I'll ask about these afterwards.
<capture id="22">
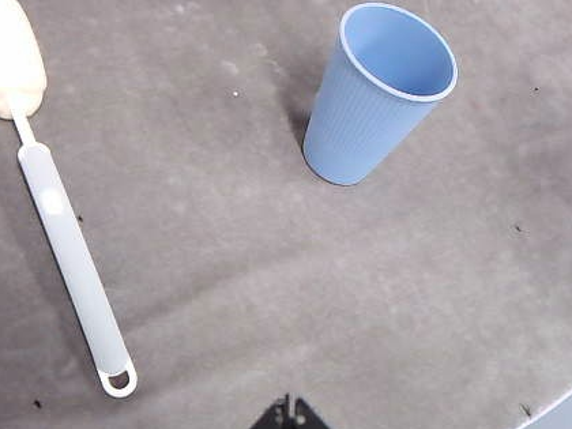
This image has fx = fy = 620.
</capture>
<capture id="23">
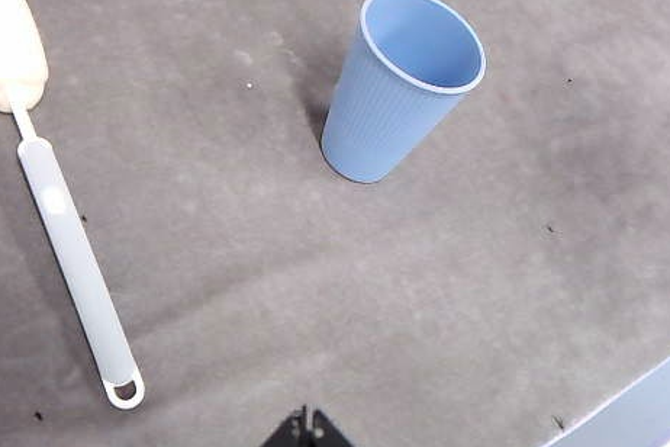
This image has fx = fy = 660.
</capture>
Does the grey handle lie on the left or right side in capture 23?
Left
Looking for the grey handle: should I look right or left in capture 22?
Left
